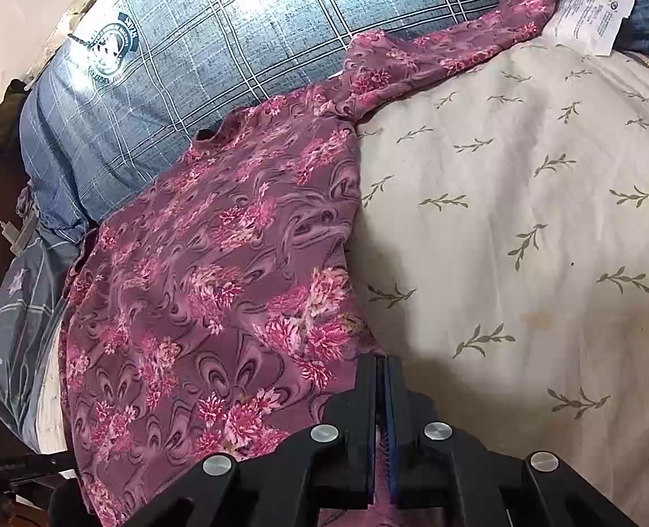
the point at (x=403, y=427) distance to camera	3.1 inches
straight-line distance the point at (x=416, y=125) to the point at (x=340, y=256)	4.7 inches
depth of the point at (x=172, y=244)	12.7 inches
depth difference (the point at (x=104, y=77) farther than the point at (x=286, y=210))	10.0 inches
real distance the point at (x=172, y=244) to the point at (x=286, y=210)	6.0 inches
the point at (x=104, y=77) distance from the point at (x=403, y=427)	28.6 inches
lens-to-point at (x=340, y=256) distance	7.1 inches
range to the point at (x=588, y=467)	3.3 inches
